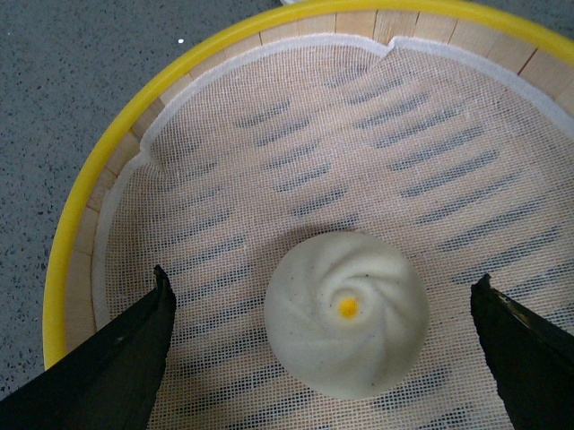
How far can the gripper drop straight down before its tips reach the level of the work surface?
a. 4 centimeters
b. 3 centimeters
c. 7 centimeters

c.

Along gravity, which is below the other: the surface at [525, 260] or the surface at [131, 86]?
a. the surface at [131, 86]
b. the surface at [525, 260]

a.

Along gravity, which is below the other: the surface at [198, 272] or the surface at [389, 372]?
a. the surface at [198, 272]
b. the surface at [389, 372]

a.

